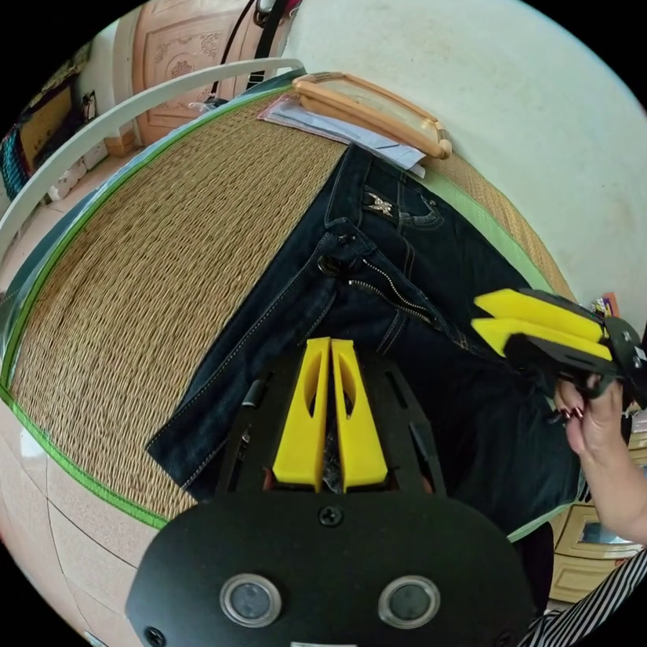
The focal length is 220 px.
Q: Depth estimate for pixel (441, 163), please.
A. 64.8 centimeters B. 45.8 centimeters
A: B. 45.8 centimeters
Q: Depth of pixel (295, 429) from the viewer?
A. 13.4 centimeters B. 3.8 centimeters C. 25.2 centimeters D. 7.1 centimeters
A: D. 7.1 centimeters
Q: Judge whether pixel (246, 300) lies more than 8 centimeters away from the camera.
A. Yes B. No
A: A. Yes
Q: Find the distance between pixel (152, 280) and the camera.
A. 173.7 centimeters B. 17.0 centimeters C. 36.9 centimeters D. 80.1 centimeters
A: B. 17.0 centimeters
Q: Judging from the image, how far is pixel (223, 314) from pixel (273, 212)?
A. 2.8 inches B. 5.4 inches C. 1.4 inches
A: B. 5.4 inches
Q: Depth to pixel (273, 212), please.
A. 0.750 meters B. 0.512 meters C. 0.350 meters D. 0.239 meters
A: D. 0.239 meters
